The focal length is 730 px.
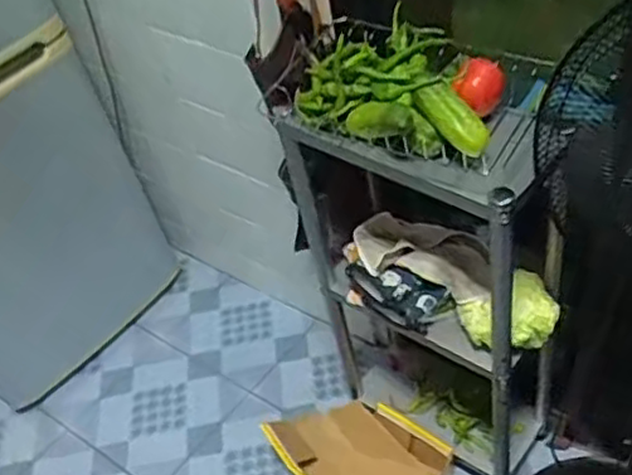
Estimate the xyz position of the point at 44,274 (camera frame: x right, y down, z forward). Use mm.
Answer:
(-615, 90, 1749)

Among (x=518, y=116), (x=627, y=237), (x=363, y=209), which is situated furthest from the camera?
(x=363, y=209)

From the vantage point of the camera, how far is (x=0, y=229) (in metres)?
1.650

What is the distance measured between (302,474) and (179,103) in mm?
771

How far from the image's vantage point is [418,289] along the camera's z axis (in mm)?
1136

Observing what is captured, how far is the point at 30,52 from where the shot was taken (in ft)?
4.844

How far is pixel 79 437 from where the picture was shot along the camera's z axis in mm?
1633

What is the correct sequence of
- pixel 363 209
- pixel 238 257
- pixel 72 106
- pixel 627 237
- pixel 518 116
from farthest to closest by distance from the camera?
pixel 238 257
pixel 72 106
pixel 363 209
pixel 518 116
pixel 627 237

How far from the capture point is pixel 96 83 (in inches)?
63.95

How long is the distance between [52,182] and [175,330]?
0.441 m

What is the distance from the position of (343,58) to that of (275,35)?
0.463 ft

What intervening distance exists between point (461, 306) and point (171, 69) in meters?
0.735

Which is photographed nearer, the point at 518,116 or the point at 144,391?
the point at 518,116

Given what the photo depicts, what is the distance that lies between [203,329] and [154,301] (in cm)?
19.1

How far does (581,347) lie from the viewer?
1.221 m

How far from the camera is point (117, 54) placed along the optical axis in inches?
60.16

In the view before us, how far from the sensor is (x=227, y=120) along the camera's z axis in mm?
1481

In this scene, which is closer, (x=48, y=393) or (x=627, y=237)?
(x=627, y=237)

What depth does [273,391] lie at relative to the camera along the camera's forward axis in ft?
5.350

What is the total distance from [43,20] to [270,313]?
0.771m

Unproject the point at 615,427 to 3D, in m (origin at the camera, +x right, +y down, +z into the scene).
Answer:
(0.582, 0.369, 1.335)

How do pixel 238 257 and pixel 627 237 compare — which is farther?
pixel 238 257

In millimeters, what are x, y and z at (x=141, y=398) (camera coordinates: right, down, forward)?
(-395, 371, 1686)
